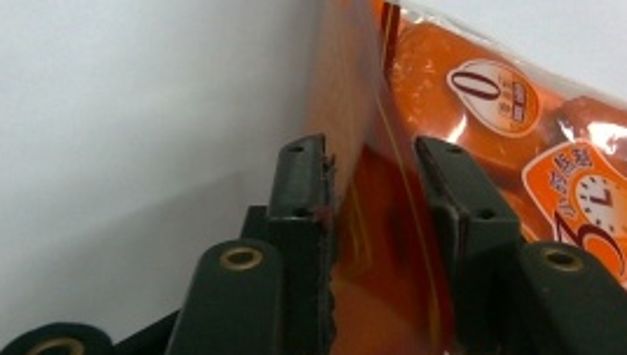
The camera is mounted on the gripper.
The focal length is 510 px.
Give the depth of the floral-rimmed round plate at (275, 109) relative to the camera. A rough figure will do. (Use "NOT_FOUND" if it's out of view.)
NOT_FOUND
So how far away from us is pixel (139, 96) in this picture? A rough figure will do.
7 in
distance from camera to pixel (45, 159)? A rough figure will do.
6 in
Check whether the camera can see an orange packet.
Yes
